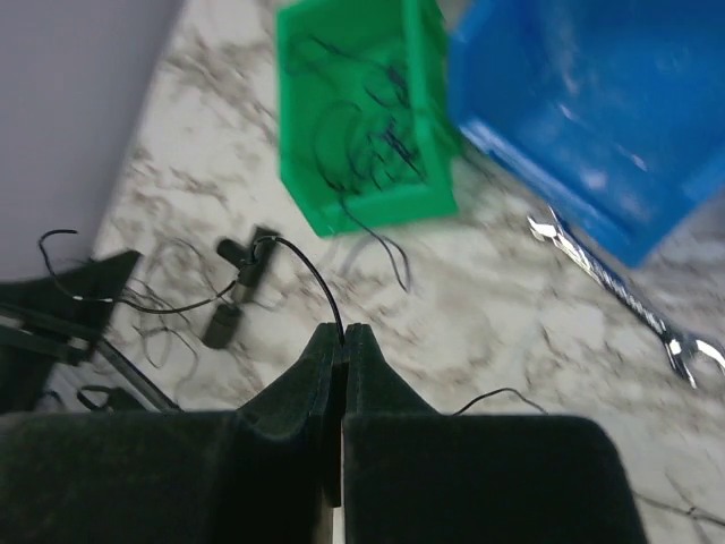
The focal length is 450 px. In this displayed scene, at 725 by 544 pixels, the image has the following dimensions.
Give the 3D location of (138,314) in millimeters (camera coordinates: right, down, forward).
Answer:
(-268, 47, 522)

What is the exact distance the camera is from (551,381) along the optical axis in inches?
12.10

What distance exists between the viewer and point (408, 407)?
7.8cm

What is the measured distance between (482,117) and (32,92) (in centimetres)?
51.5

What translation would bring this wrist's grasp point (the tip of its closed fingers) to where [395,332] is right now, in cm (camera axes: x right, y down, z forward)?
(3.1, 2.8, 21.7)

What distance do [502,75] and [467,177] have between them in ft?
0.275

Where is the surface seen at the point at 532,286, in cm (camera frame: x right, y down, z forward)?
(12.0, 0.8, 31.8)

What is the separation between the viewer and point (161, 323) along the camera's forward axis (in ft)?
1.647

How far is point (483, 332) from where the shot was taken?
0.332 metres

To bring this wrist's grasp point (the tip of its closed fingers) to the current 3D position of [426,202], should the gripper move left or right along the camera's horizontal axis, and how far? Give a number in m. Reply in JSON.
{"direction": "right", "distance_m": 0.050}

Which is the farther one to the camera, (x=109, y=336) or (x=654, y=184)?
(x=109, y=336)

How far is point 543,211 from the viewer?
318 mm

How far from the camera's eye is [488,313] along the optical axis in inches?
13.06

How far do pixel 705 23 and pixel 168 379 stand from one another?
1.805 feet

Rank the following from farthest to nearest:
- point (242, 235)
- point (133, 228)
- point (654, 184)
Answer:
point (133, 228)
point (242, 235)
point (654, 184)

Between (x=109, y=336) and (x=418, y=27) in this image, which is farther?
(x=109, y=336)

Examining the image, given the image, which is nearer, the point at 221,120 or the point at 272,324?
the point at 272,324

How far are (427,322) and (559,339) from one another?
0.097 metres

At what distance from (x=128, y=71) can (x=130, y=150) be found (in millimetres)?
105

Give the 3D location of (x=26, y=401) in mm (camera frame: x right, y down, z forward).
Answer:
(-239, 90, 310)

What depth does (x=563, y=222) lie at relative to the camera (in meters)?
0.311

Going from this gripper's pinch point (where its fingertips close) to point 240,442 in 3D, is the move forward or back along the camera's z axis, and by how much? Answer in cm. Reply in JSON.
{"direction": "back", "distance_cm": 11.2}

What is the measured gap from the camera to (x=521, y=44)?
27.1 centimetres

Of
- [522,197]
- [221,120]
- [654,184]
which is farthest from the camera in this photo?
[221,120]

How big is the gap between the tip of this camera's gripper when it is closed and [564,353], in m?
0.215

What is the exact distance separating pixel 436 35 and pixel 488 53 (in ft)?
0.291

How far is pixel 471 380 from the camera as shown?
1.094 feet
